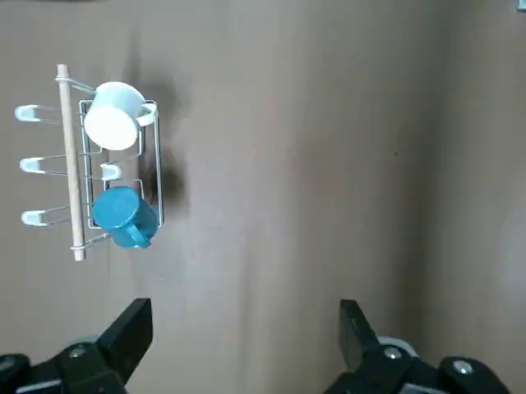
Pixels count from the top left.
1. Suppose the image were accidentally flipped top-to-bottom. On which side of centre would the blue cup at x=125, y=217 then be, right or left?
left
2. Treating the image as a 2D array with row 0 at the bottom, is the blue cup at x=125, y=217 in a higher-numbered row than the white cup at x=117, y=115?
no
3. If someone looks at a mirrored copy of this photo, which side, right or left, should they search for the white cup at x=117, y=115?
right
